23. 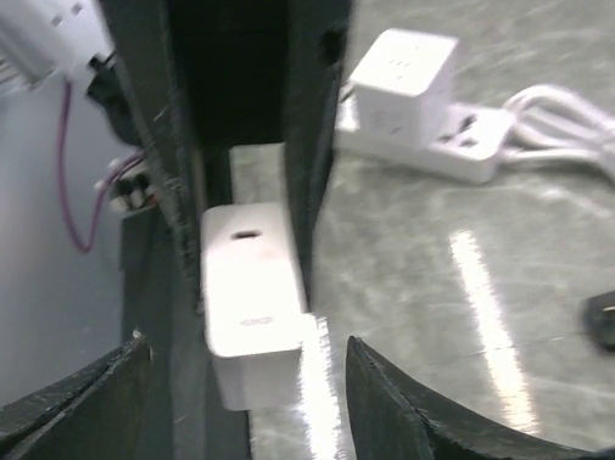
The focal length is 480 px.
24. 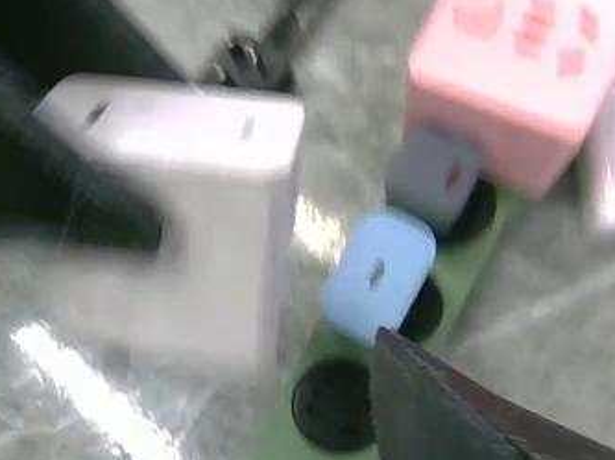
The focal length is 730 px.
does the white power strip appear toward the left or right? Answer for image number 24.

left

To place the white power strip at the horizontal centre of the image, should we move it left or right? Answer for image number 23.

left

